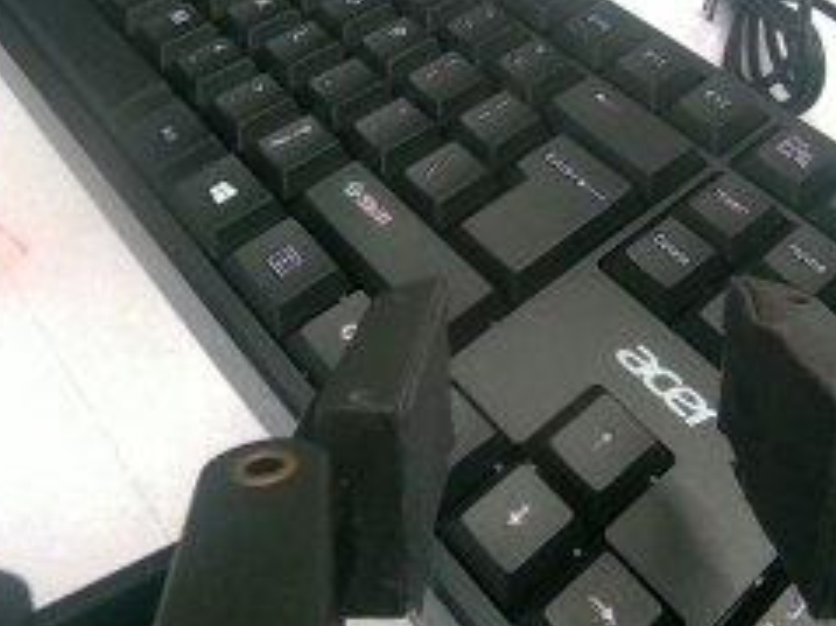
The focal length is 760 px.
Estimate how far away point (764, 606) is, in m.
0.114
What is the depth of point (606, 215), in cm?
15.4
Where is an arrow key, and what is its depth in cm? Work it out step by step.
Pixel: (550, 515)
Edge pixels: (474, 570), (559, 498)
Apparent size = √((559 − 474)² + (570 − 498)²) = 111 px
True size ≈ 1.7 cm
Distance = focal length × true size ÷ apparent size = 760 × 1.7 ÷ 111 = 11.6 cm
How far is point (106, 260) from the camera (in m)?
0.171
